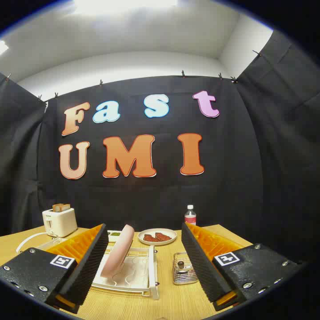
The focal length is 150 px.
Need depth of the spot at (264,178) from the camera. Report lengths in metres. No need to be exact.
0.80
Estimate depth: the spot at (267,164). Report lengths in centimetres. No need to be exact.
79
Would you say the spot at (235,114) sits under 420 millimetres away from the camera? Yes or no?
No.
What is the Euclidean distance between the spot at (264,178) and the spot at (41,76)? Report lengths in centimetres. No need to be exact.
277
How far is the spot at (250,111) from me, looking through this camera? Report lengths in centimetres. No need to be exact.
92
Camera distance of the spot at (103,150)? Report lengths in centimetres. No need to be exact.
91
